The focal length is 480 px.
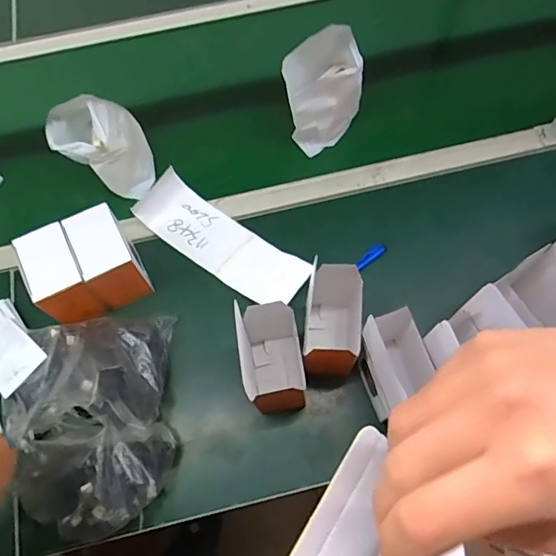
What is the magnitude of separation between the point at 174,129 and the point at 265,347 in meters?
0.734

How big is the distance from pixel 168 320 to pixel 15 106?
727 millimetres

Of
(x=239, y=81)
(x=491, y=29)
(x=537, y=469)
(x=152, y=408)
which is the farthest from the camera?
(x=239, y=81)

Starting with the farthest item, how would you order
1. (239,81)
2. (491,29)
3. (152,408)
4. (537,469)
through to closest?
1. (239,81)
2. (491,29)
3. (152,408)
4. (537,469)

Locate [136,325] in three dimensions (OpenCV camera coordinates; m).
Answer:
(-0.188, 0.063, 0.639)

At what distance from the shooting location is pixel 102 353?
0.587 meters

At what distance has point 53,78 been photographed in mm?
1056

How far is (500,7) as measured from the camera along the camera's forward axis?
2.753ft

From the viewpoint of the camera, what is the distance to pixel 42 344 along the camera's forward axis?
63.6 cm

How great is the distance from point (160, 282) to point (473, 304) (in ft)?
1.466

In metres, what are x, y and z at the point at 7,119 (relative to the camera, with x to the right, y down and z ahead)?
(-0.590, -0.345, 1.050)

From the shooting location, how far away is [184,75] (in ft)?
3.618

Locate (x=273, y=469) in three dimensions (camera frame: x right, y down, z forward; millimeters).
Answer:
(-5, 246, 617)

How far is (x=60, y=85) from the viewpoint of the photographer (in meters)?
1.058

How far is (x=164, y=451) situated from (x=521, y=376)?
51.8 centimetres

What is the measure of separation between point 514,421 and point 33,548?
1.998 ft

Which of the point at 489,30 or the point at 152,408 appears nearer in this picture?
the point at 152,408

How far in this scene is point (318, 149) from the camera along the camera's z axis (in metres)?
0.787

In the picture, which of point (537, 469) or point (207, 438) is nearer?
point (537, 469)

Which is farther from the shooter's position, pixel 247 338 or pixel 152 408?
pixel 247 338

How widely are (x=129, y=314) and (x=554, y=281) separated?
567 millimetres

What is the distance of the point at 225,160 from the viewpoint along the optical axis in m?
1.235

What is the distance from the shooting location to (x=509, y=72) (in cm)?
81.7
